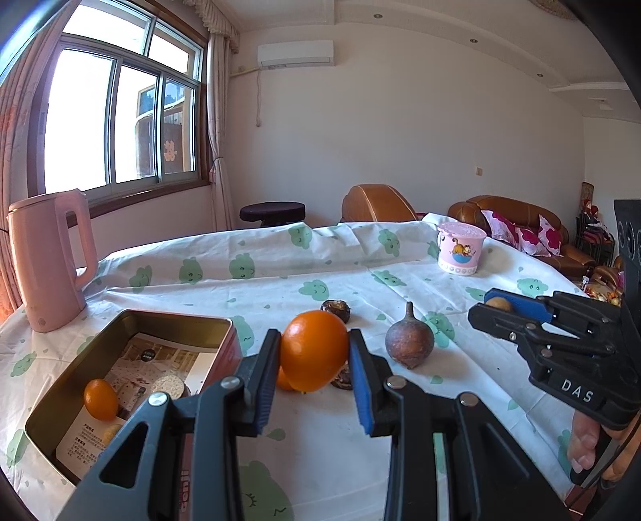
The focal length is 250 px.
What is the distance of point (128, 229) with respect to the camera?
1135 millimetres

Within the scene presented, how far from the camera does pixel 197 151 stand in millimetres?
1893

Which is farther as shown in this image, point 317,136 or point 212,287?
point 317,136

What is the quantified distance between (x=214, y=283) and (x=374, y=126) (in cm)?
244.1

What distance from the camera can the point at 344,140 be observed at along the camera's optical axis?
2200mm

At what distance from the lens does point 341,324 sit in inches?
4.54

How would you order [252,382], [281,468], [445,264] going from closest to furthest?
[252,382]
[281,468]
[445,264]

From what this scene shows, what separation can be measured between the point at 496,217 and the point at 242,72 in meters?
2.989

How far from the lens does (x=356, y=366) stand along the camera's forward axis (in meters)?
0.092

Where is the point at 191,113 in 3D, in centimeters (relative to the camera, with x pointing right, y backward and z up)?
(-113.2, -170.2, 149.2)

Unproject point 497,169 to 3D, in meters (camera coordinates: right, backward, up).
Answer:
(2.213, -2.127, 1.261)

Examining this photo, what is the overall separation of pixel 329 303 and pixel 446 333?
14.8cm

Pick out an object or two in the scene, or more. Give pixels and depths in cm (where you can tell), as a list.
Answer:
- tin (176, 316): 21.8 cm
- small orange (99, 399)
- stemmed fruit (409, 344): 20.2 cm
- desk (281, 281): 38.8 cm

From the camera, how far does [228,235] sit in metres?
0.431

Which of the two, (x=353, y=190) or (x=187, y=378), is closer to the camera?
(x=187, y=378)

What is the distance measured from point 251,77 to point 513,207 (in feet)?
10.553

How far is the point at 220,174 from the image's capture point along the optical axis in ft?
6.835

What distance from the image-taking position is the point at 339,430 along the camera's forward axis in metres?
0.157
